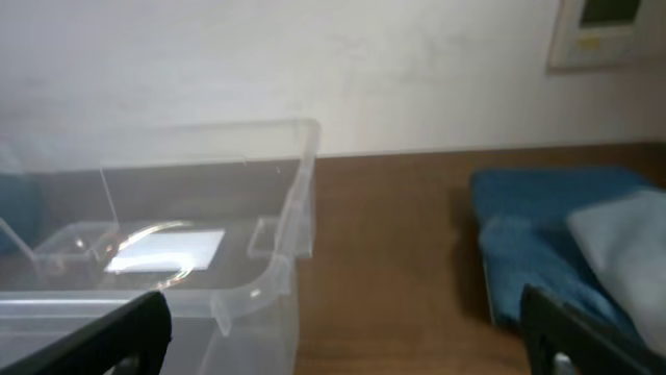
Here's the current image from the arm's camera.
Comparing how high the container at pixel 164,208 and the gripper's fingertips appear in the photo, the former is higher.
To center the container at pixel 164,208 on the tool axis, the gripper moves 228mm left and 148mm down.
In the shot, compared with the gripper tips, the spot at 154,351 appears lower.
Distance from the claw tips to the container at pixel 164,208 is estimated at 429mm.
